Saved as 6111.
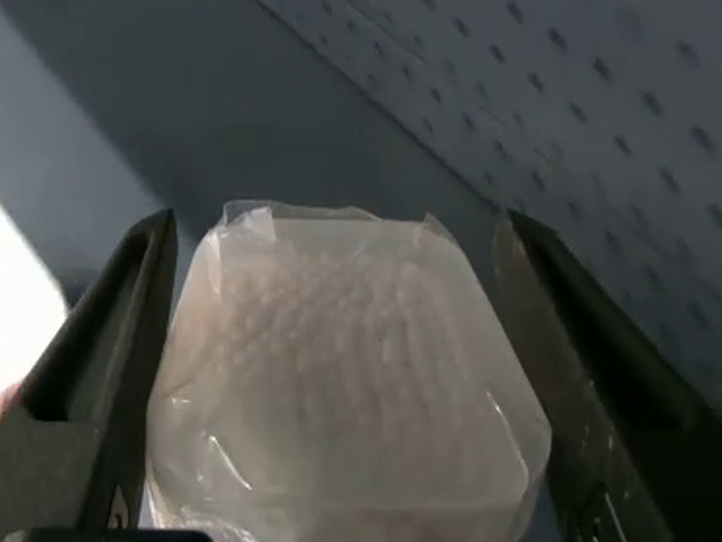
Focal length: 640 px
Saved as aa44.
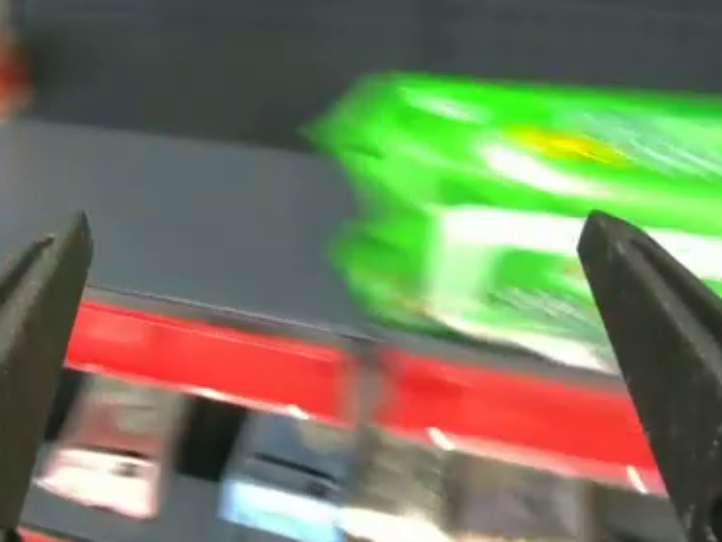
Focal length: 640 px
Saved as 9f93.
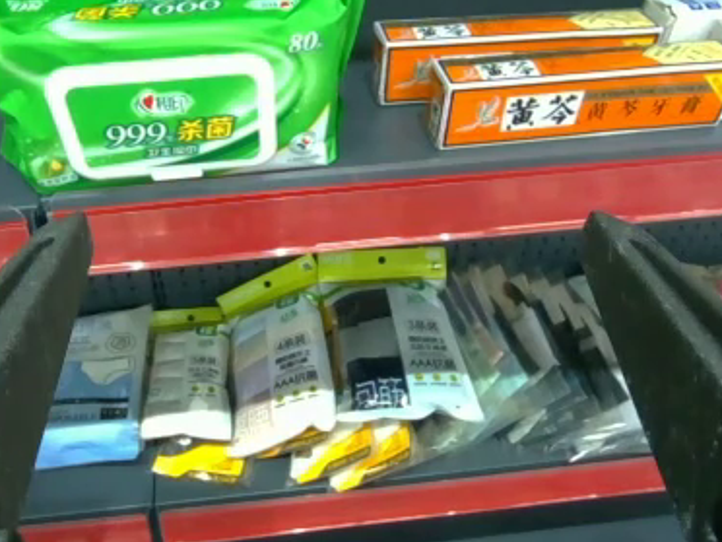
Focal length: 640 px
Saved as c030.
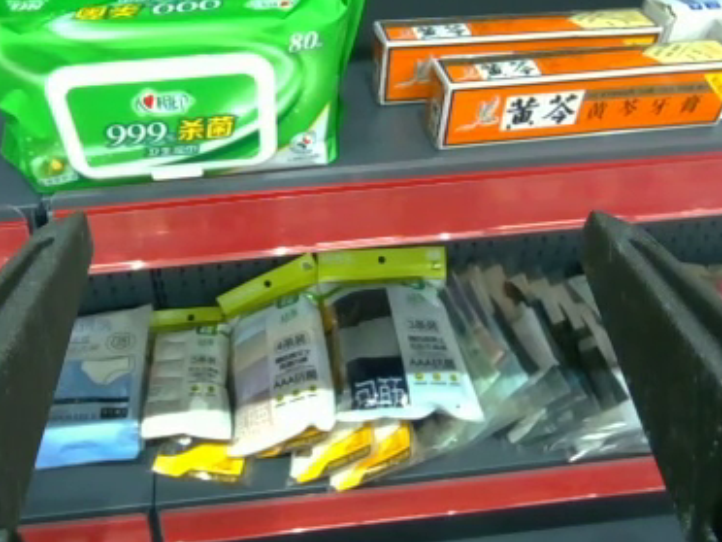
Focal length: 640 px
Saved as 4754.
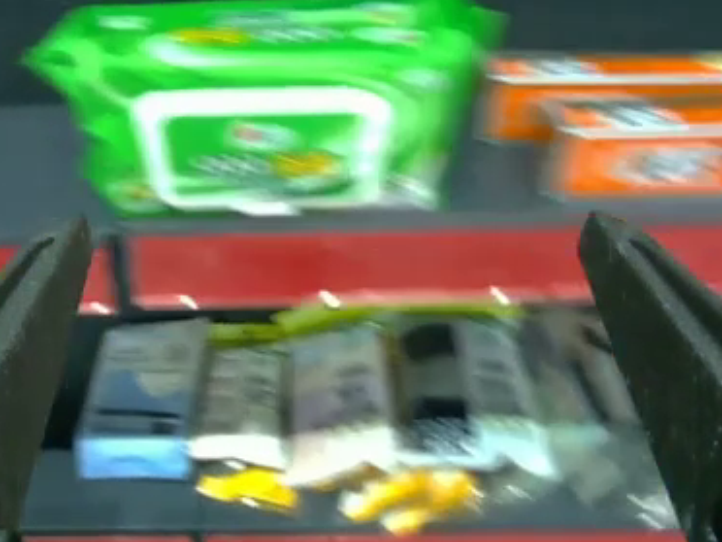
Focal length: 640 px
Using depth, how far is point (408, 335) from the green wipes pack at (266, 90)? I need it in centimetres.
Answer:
Around 50 cm.
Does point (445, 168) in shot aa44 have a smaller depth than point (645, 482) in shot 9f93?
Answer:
Yes.
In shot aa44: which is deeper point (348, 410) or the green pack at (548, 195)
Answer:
Point (348, 410).
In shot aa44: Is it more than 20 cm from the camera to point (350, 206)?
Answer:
Yes.
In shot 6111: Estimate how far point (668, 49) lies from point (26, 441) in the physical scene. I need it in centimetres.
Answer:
Around 28 cm.
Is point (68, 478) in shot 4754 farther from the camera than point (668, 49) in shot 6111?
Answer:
Yes.
